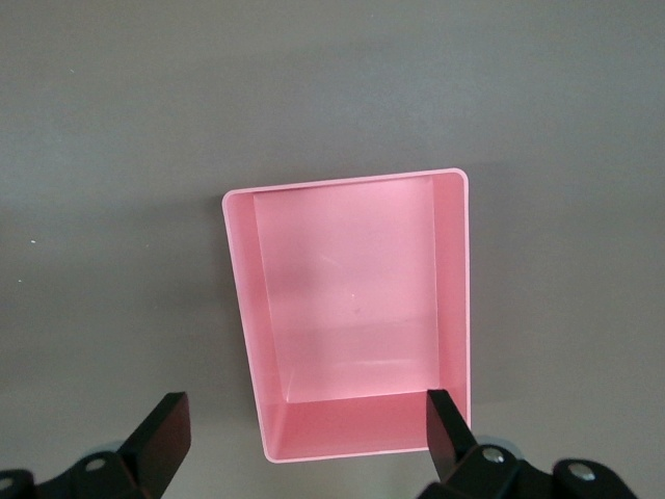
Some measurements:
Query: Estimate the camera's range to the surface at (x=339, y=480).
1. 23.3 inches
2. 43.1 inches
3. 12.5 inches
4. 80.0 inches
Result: 1
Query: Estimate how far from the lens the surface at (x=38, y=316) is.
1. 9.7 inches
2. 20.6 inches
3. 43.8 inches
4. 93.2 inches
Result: 2
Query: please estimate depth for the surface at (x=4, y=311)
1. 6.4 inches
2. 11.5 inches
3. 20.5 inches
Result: 3
